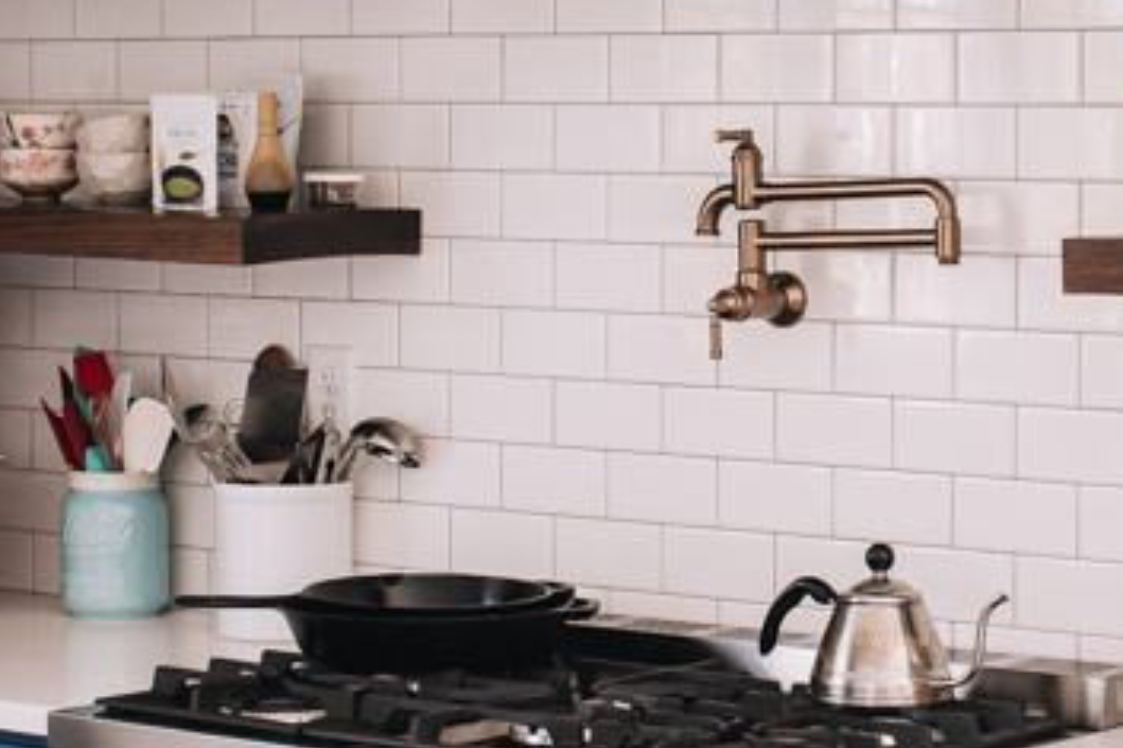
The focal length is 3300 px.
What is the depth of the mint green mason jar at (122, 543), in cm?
455.5
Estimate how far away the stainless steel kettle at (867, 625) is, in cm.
367.2
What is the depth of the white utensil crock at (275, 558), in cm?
442.2
